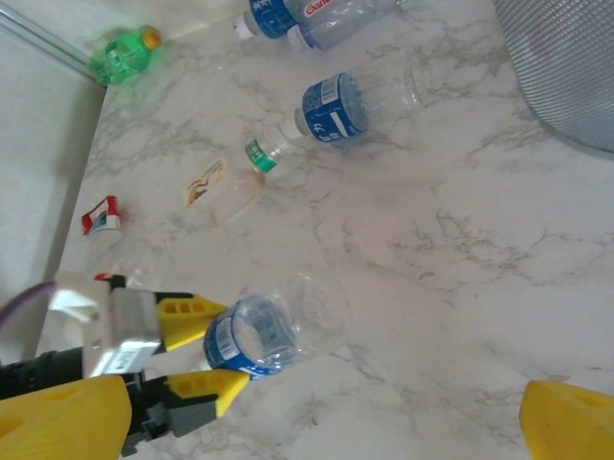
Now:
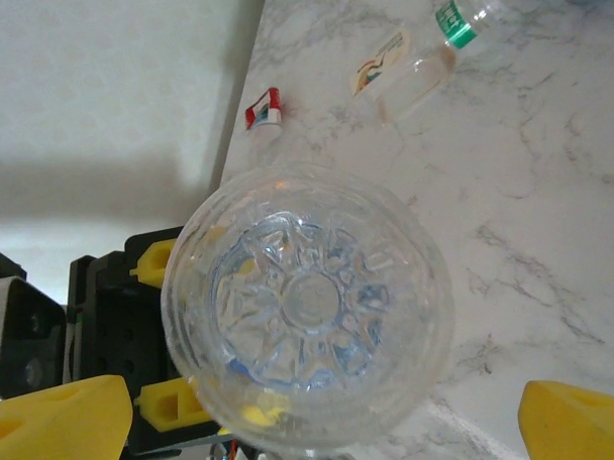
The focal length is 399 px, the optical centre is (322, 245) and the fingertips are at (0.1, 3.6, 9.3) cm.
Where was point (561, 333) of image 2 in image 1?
[359, 379]
